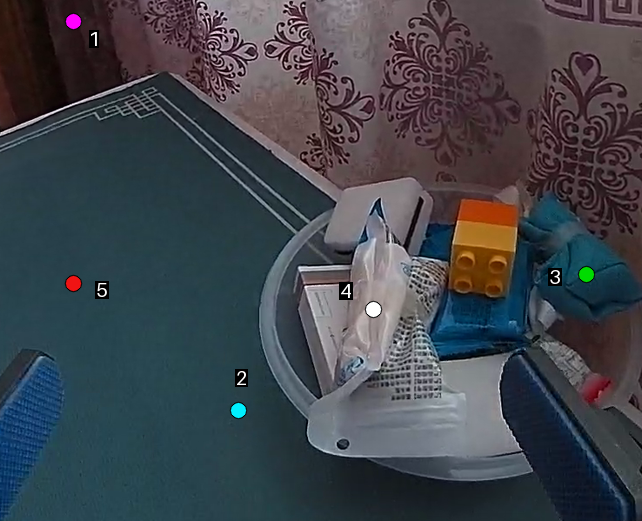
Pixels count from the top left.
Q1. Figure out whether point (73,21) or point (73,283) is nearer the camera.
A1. point (73,283)

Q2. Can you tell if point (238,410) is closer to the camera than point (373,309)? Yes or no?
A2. No

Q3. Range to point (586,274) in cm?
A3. 26.8

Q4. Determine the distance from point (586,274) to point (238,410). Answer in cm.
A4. 20.5

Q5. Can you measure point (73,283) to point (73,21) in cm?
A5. 83.6

